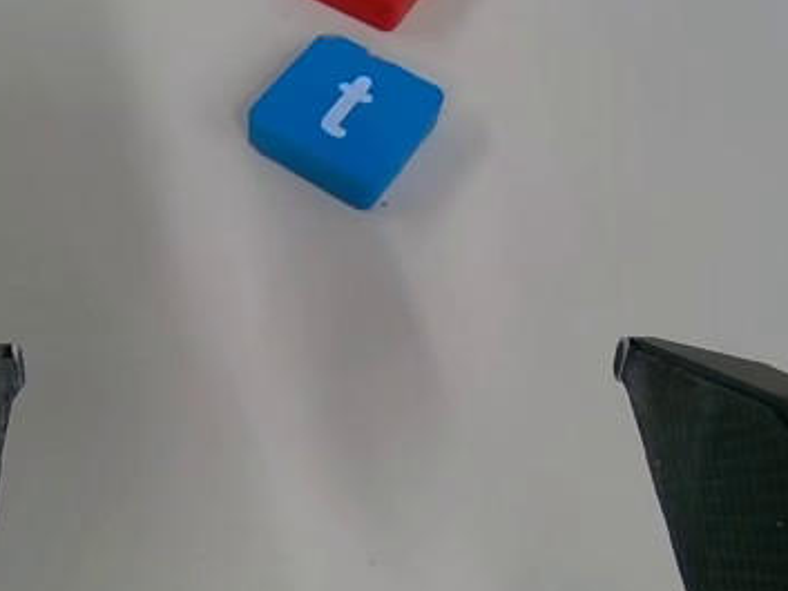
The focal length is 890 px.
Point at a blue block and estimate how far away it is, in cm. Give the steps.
Location: (347, 114)
Edges: (277, 79), (411, 155)
Size in pixels = sqrt((411 - 277)**2 + (155 - 79)**2) = 154 px
True size ~ 3.4 cm
Depth = focal length * true size / size in pixels = 890 * 3.4 / 154 = 19.6 cm
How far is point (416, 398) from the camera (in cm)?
16.6
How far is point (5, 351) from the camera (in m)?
0.100
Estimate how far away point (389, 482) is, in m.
0.158
